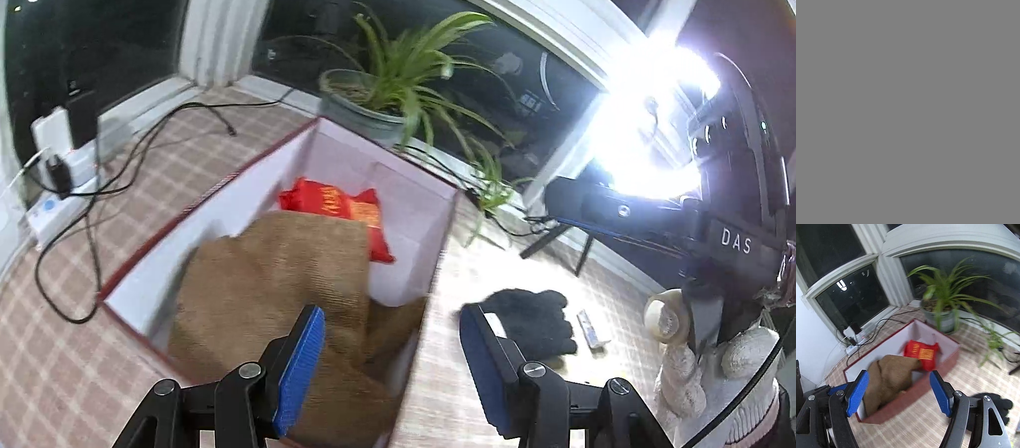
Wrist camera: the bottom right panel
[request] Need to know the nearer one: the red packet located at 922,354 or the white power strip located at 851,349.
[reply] The red packet.
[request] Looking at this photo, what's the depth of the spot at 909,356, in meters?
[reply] 0.327 meters.
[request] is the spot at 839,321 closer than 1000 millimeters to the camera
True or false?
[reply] True.
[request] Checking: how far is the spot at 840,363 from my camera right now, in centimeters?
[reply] 45.6 centimeters.
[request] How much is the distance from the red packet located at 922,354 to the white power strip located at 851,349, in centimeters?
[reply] 34.8 centimeters.
